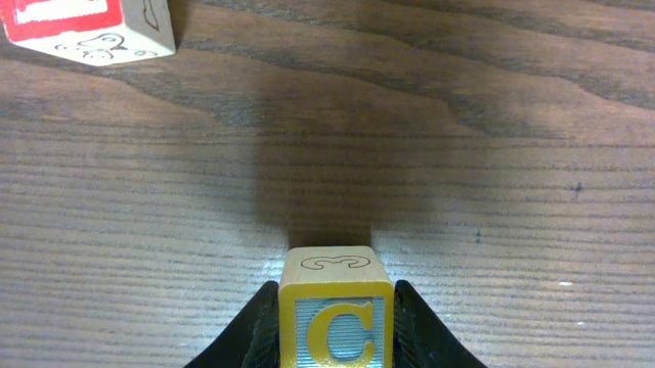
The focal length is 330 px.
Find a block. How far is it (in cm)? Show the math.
Pixel: (335, 296)
Opposite edges: (279, 307), (392, 307)
Size in pixels = 392 - 279 = 113 px
Physical size ≈ 2.8 cm
Depth = focal length · physical size / size in pixels = 330 · 2.8 / 113 = 8.2 cm
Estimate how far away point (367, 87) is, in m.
0.11
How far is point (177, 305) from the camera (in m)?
0.12
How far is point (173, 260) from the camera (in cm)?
12.0
